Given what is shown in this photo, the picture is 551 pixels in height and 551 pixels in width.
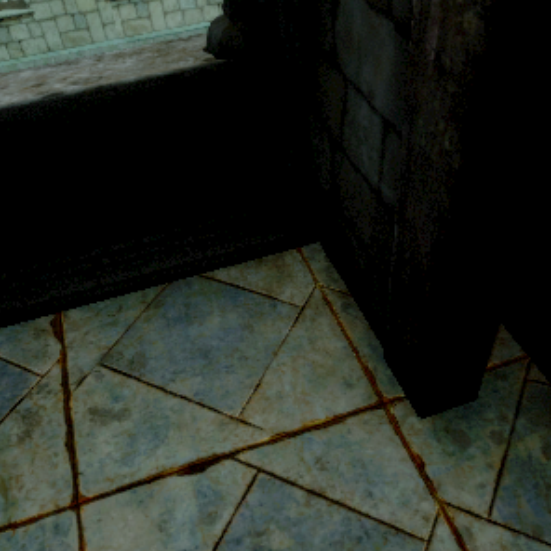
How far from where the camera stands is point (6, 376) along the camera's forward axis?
102 inches

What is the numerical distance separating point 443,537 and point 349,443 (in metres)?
0.46

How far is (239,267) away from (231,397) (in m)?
0.78

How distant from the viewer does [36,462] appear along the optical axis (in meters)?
2.26

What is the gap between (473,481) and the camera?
2.07m

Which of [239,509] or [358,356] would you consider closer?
[239,509]

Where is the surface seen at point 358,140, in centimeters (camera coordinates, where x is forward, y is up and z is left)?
(220, 48, -30)

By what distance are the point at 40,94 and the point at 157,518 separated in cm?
173

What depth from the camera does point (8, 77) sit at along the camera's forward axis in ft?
9.16

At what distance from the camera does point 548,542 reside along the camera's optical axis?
1.90 metres

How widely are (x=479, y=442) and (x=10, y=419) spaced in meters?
1.86

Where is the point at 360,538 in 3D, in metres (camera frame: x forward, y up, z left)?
(1.96, -0.89, -0.28)

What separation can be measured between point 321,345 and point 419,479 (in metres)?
0.72

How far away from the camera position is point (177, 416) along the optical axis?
237 cm

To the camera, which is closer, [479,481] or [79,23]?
[479,481]

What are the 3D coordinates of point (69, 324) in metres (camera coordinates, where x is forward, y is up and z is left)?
(2.78, -0.24, 0.96)

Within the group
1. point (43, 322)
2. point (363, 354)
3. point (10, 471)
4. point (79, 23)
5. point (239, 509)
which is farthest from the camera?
point (79, 23)

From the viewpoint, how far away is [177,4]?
16.1 metres

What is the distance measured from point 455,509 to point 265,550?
0.66 meters

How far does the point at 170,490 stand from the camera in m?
2.14

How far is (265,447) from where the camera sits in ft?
7.33

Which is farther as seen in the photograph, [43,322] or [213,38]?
[43,322]

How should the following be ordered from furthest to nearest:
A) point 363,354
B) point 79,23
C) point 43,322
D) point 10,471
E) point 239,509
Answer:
point 79,23 → point 43,322 → point 363,354 → point 10,471 → point 239,509
